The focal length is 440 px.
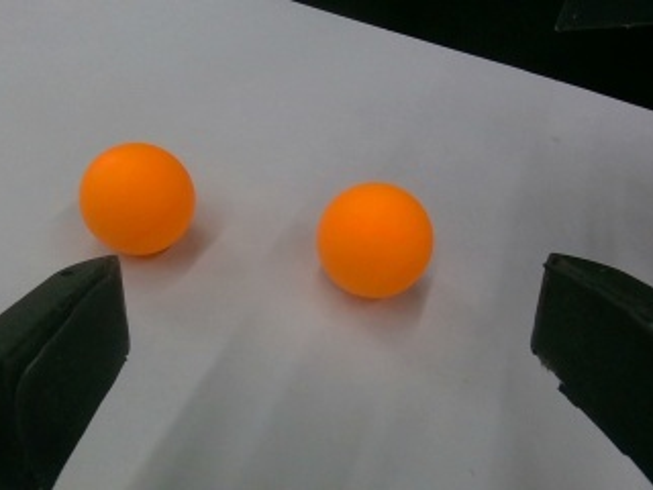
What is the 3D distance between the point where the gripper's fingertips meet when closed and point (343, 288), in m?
0.043

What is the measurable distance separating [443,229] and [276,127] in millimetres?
102

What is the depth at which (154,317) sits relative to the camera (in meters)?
0.145

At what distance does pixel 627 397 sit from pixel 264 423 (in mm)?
90

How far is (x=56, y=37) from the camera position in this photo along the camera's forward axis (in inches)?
10.43

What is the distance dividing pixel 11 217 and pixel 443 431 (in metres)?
0.175

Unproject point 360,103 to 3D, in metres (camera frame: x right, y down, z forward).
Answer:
(0.020, -0.085, 0.269)

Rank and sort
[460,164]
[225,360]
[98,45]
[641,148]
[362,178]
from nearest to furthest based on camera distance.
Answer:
[225,360] < [362,178] < [460,164] < [98,45] < [641,148]

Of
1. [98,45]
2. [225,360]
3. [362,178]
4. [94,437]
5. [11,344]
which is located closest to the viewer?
[11,344]

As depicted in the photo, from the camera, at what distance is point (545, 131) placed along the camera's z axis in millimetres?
283

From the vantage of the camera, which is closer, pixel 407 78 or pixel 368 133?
pixel 368 133

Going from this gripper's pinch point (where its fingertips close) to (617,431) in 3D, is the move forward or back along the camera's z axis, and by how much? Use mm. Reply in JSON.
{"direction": "back", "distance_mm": 41}

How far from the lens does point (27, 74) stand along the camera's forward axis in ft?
0.761

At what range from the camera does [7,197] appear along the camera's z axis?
0.169m

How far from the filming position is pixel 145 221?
0.142m

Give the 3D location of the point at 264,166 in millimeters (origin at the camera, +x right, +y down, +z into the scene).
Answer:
(-30, -38, 211)

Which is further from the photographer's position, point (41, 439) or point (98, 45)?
point (98, 45)

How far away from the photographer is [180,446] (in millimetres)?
120

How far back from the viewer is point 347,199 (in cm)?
14.8

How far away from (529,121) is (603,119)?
5.8cm

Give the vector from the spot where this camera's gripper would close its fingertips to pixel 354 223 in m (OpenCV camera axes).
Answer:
(0.010, -0.014, 0.029)

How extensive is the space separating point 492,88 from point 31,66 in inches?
11.50

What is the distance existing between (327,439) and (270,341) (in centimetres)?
3.6

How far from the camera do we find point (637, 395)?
0.071 meters

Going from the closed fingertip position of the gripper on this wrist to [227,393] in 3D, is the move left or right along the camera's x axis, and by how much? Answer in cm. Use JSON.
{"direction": "left", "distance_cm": 2.9}

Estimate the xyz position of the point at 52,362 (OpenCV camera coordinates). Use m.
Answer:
(-0.040, 0.017, 0.060)
